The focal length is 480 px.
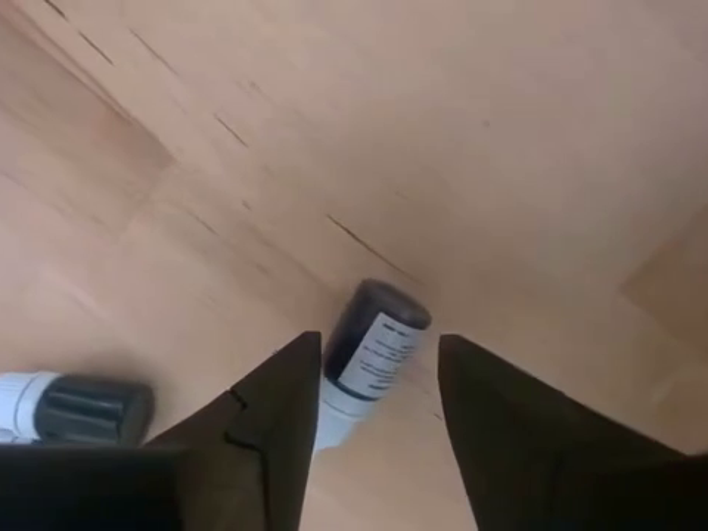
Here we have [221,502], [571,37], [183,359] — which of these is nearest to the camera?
[221,502]

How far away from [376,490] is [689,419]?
8.2 centimetres

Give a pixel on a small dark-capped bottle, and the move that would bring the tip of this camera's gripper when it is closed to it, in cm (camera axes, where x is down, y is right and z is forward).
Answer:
[370, 351], offset (0.0, -0.4, -0.2)

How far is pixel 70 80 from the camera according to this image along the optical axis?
11.7 cm

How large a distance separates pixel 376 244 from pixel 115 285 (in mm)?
71

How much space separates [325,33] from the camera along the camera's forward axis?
0.109m

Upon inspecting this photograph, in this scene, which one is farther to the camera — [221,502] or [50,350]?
[50,350]

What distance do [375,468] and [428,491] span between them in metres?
0.016

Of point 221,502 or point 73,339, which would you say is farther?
point 73,339

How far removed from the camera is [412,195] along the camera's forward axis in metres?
0.115

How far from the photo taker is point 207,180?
0.390ft

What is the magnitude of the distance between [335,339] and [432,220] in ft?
0.122

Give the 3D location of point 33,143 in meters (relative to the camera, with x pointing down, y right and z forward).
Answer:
(-0.032, -0.083, 0.121)

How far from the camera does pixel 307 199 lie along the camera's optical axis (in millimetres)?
117

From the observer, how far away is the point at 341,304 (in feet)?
0.401

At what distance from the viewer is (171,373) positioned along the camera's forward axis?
0.432 feet

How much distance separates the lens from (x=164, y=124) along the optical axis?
11.7cm

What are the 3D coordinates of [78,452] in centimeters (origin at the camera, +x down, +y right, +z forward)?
(1.4, -2.0, 3.5)
